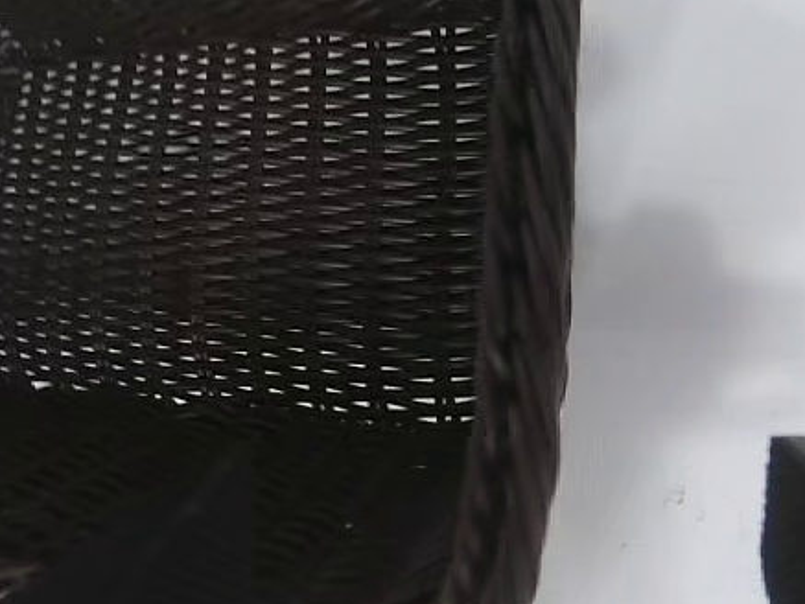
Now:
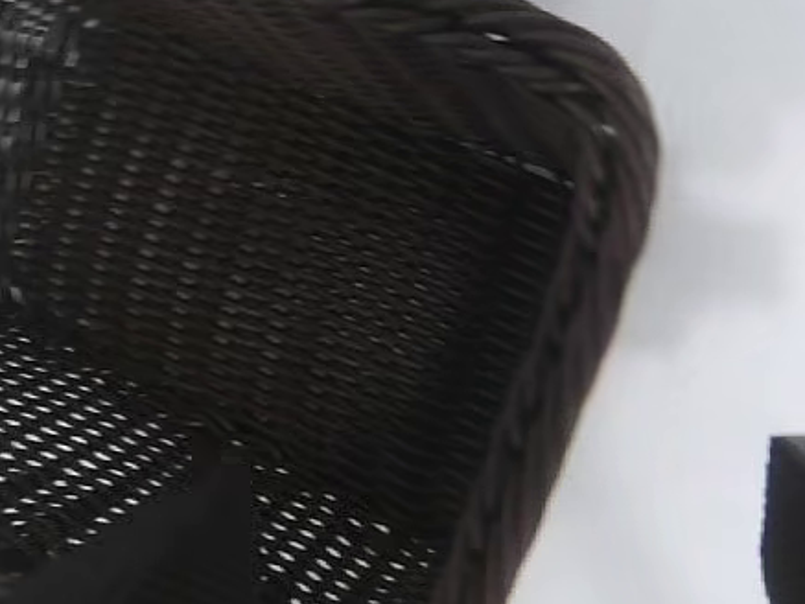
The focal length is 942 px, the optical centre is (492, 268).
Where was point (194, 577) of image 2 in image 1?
on the gripper
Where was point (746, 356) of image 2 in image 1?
out of view
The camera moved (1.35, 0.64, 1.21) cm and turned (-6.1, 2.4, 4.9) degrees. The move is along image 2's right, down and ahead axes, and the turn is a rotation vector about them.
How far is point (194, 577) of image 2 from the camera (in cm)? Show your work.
Match in image 1: it moves with the camera, so can't triangulate
Depth by eye ≈ 9.9 cm
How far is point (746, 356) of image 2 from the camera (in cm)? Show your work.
Match in image 1: out of view, so can't triangulate
Depth by eye ≈ 26.9 cm
